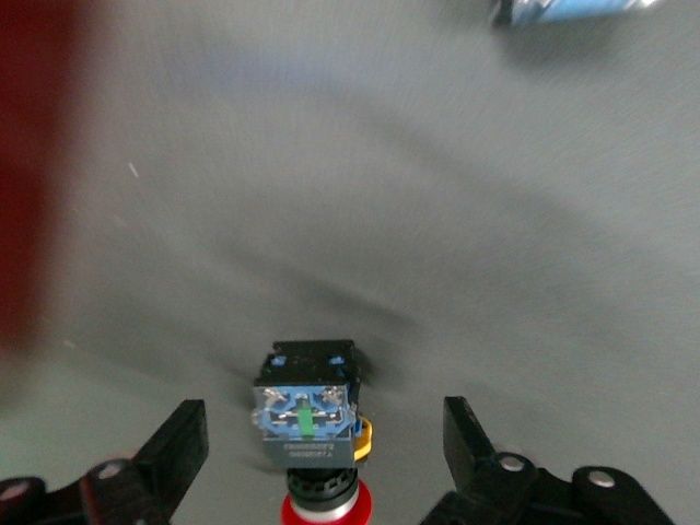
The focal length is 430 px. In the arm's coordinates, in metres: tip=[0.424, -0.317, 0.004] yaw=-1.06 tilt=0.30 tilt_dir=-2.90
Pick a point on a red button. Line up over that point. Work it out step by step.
Red button: pixel (312, 422)
Going straight down, the gripper lands at: (326, 427)
Gap right in the image: about -0.001 m
Gap up in the image: about 0.020 m
Image right, in the arm's axes = (cos(yaw), sin(yaw)) = (cos(-1.06), sin(-1.06)) = (0.489, -0.872)
Image up, in the arm's axes = (-sin(yaw), cos(yaw)) = (0.872, 0.489)
Move = gap right * image right + gap up * image up = -0.001 * (0.489, -0.872) + 0.020 * (0.872, 0.489) = (0.017, 0.011) m
New position = tip + move = (0.424, -0.317) + (0.017, 0.011) = (0.441, -0.306) m
Distance to move = sqrt(0.017^2 + 0.011^2) = 0.02025 m
Lined up already (within 0.02 m)? 0.02025 >= 0.02, so no
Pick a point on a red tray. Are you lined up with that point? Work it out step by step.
Red tray: pixel (33, 164)
Going straight down, the gripper lands at: (326, 427)
Gap right in the image: about -0.101 m
Gap up in the image: about 0.099 m
Image right, in the arm's axes = (cos(yaw), sin(yaw)) = (cos(-1.06), sin(-1.06)) = (0.489, -0.872)
Image up, in the arm's axes = (-sin(yaw), cos(yaw)) = (0.872, 0.489)
Move = gap right * image right + gap up * image up = -0.101 * (0.489, -0.872) + 0.099 * (0.872, 0.489) = (0.037, 0.136) m
New position = tip + move = (0.424, -0.317) + (0.037, 0.136) = (0.461, -0.181) m
Distance to move = sqrt(0.037^2 + 0.136^2) = 0.141 m
Lined up (within 0.02 m)? 0.141 >= 0.02, so no
